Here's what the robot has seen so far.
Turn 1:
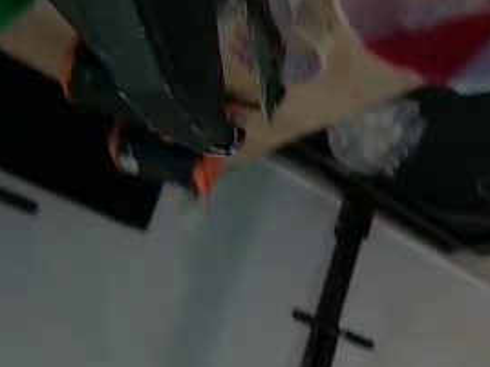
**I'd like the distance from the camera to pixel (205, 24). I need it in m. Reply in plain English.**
Along the camera's viewing axis, pixel (205, 24) is 0.097 m out.

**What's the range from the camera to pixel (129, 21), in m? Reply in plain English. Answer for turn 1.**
From where the picture was taken, pixel (129, 21) is about 0.077 m away.

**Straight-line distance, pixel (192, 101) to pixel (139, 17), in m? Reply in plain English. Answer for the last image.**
Measured point to point, pixel (192, 101) and pixel (139, 17) are 0.017 m apart.

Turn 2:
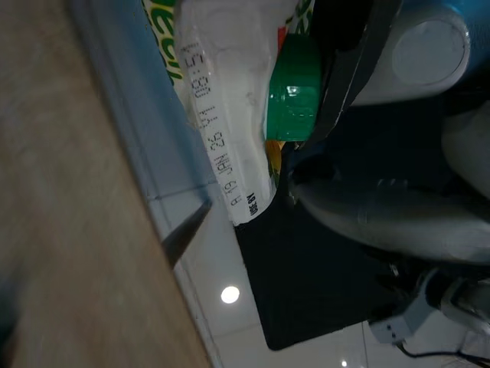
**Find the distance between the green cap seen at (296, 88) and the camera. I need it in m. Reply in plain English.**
The photo places the green cap seen at (296, 88) at a depth of 0.071 m.

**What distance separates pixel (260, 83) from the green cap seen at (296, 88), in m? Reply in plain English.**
The real-world distance between pixel (260, 83) and the green cap seen at (296, 88) is approximately 0.008 m.

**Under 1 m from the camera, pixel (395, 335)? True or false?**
True.

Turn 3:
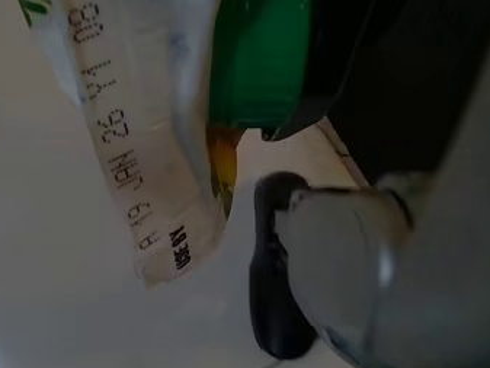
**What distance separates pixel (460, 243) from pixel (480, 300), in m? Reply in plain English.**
The distance from pixel (460, 243) to pixel (480, 300) is 0.015 m.

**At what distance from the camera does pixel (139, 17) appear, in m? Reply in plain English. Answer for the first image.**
The camera sees pixel (139, 17) at a depth of 0.077 m.

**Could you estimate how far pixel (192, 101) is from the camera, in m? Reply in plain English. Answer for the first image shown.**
Looking through the camera, pixel (192, 101) is about 0.092 m away.

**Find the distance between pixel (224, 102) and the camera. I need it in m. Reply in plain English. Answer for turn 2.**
In camera coordinates, pixel (224, 102) has a depth of 0.068 m.

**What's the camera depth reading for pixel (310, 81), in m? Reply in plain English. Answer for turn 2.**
From the look of it, pixel (310, 81) is 0.070 m from the camera.

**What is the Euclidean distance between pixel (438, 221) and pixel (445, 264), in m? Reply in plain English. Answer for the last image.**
Between pixel (438, 221) and pixel (445, 264), the distance is 0.011 m.

